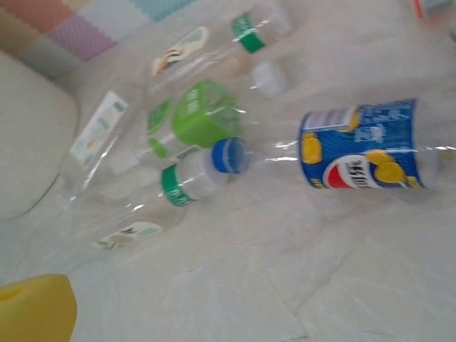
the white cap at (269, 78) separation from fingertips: 0.265 m.
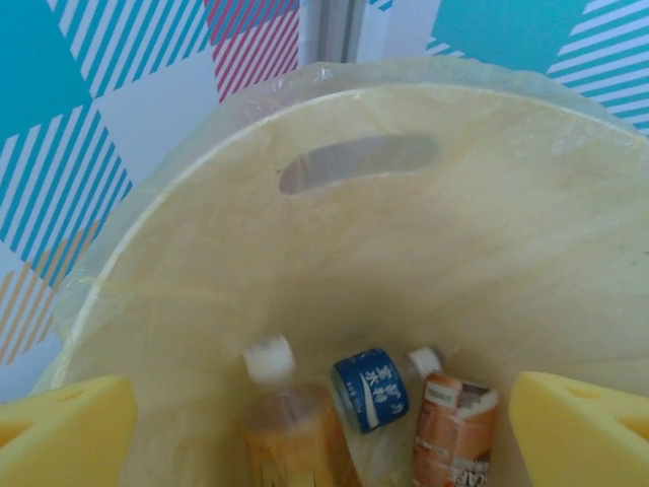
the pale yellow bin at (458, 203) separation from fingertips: 0.184 m.
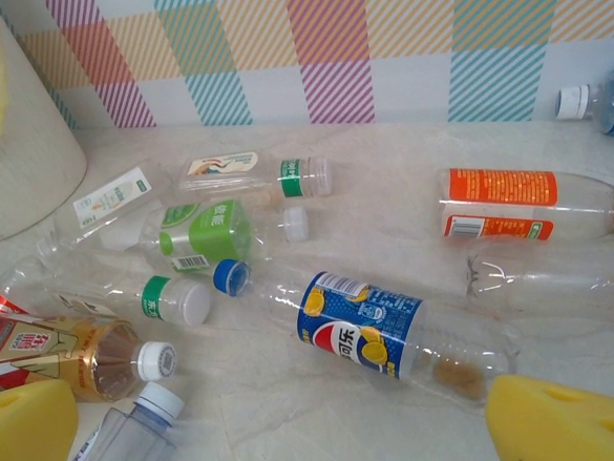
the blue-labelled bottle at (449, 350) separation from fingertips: 0.192 m.
